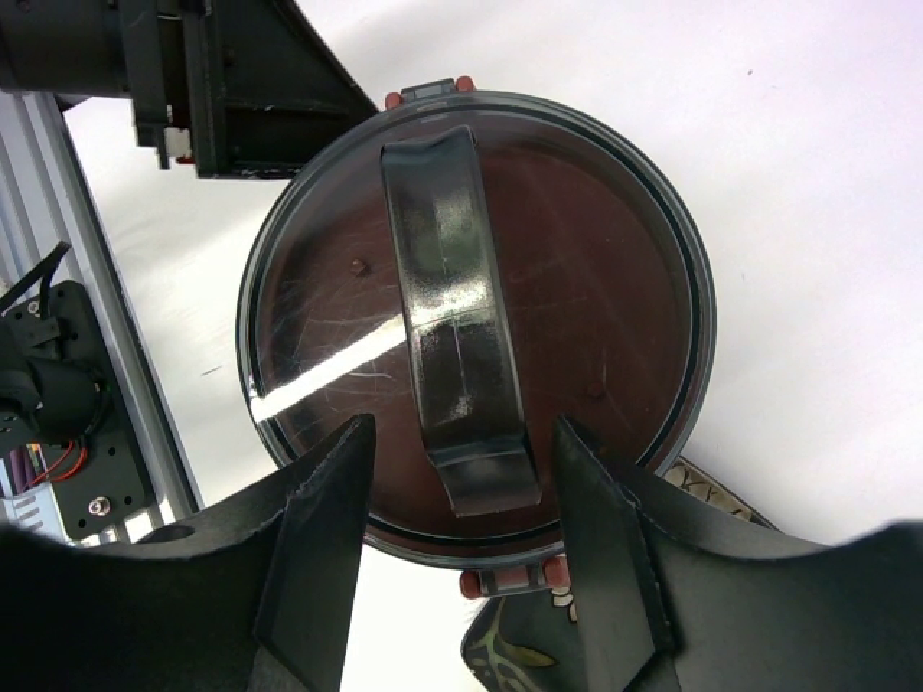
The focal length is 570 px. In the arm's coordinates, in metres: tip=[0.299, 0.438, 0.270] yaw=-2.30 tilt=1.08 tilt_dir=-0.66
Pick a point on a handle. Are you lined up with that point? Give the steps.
Handle: pixel (463, 366)
Going straight down, the gripper lands at: (460, 425)
Error right in the image ~ 0.005 m
Error up in the image ~ 0.010 m
Image right, in the arm's axes = (cos(yaw), sin(yaw)) = (cos(-2.30), sin(-2.30)) = (-0.666, -0.746)
Image up, in the arm's axes = (-sin(yaw), cos(yaw)) = (0.746, -0.666)
Move = error right * image right + error up * image up = 0.005 * (-0.666, -0.746) + 0.010 * (0.746, -0.666) = (0.004, -0.010) m
Target = tip + move = (0.299, 0.438) + (0.004, -0.010) = (0.303, 0.428) m
Length of the move = sqrt(0.004**2 + (-0.010)**2) = 0.011 m
Lined up (within 0.02 m)? 0.011 < 0.02, so yes
